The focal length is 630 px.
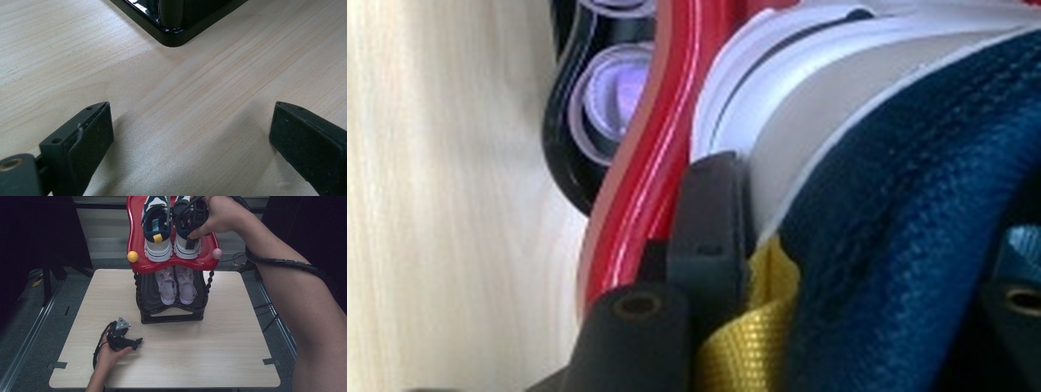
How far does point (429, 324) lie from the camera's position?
473 mm

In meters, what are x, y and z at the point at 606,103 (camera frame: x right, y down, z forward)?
(-0.046, -0.050, 0.338)

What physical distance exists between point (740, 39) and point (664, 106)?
0.079 feet

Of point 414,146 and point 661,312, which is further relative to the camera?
point 414,146

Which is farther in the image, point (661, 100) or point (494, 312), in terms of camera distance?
point (494, 312)

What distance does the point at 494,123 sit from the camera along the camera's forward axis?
0.442 meters

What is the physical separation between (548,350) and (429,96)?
209mm

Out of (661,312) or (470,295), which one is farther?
(470,295)

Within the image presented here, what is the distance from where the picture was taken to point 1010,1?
12.9 centimetres

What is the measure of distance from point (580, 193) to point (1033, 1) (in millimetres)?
272

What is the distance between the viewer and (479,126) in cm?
44.1

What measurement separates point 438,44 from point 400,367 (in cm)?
23.5

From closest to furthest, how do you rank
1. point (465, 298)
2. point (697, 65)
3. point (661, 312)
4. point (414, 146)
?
1. point (661, 312)
2. point (697, 65)
3. point (414, 146)
4. point (465, 298)

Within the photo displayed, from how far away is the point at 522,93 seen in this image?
0.441 meters

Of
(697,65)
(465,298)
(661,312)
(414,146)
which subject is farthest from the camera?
(465,298)

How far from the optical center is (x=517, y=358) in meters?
0.498

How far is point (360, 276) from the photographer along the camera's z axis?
452mm

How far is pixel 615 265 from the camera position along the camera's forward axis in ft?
0.519

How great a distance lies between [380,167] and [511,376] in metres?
0.184

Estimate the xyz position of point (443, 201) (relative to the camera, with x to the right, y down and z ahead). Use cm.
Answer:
(-17.2, 0.3, 45.1)

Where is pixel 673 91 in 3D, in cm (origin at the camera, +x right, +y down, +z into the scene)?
(-0.4, -2.5, 14.9)

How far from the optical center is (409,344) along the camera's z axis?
0.474 m

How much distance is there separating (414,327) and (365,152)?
131mm
